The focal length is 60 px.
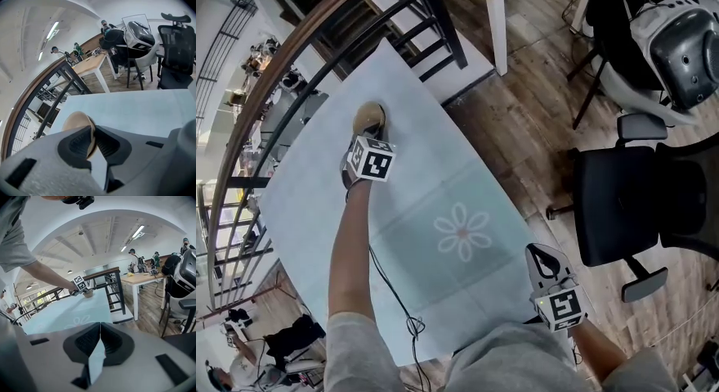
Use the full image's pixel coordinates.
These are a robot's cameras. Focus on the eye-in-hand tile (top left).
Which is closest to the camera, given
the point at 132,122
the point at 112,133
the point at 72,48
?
the point at 112,133

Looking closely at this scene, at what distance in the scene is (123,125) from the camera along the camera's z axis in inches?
5.47

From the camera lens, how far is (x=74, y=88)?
73.3cm

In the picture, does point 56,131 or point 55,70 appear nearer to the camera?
point 56,131

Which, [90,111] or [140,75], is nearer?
[90,111]

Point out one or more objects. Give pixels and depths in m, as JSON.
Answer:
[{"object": "bowl", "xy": [76, 122], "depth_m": 0.133}]

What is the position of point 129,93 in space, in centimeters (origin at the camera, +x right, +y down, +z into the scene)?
(10.8, -1.6, 19.0)

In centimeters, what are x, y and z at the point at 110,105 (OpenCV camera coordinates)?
(4.2, 2.4, 19.5)

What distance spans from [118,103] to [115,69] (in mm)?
1367

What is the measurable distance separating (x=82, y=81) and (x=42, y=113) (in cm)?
545.8

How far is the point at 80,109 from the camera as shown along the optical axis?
0.797 ft

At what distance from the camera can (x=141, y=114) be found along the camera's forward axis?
0.438 ft

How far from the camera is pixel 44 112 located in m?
3.490

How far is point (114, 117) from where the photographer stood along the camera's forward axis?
163 millimetres

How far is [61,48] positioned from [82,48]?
186.4cm

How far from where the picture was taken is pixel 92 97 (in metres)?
0.258

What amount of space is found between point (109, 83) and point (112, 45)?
90.4 centimetres

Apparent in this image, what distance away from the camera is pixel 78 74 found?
700mm
